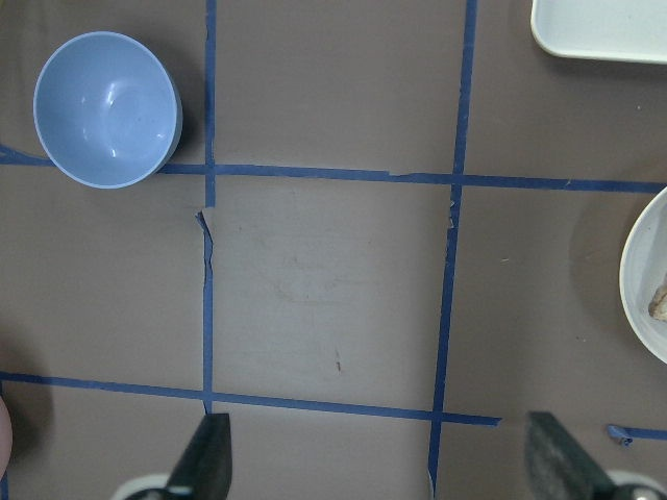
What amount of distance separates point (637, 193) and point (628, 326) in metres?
0.126

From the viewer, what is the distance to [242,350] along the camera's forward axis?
0.498 metres

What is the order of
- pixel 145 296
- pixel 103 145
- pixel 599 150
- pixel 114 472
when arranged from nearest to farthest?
pixel 599 150
pixel 103 145
pixel 145 296
pixel 114 472

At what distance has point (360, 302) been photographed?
47.9cm

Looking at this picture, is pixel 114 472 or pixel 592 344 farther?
pixel 114 472

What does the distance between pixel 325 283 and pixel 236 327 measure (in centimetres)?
10.4

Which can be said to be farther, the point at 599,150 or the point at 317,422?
the point at 317,422

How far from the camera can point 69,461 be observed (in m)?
0.537

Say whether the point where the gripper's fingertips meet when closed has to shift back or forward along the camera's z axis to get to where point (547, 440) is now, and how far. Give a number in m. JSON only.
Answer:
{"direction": "back", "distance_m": 0.030}

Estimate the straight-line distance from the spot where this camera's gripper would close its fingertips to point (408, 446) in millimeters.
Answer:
370

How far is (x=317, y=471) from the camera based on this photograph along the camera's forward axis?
51.0cm

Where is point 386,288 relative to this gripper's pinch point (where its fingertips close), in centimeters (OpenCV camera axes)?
(3.6, -2.2, 31.4)

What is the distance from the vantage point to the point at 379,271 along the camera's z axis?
47.3cm

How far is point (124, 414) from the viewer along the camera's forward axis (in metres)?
0.522

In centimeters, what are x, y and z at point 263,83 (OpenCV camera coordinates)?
(-6.9, -15.9, 45.7)

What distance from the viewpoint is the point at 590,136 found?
0.437 m

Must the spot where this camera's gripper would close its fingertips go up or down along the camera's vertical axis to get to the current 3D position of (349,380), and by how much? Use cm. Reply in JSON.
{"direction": "down", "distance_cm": 7.4}

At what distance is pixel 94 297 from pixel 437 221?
0.360 m

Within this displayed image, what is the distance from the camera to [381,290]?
0.475 meters

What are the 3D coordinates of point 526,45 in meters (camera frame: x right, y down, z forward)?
(0.170, -0.185, 0.431)

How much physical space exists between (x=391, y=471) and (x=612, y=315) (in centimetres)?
26.9

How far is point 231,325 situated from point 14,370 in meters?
0.253

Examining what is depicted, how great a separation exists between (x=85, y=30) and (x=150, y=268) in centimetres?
23.8

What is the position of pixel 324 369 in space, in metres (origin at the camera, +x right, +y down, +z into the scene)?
(-0.012, 0.120, 0.493)

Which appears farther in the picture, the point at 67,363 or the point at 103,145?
the point at 67,363

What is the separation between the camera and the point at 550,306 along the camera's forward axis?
0.462 m

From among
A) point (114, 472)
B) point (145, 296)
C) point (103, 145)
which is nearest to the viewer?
point (103, 145)
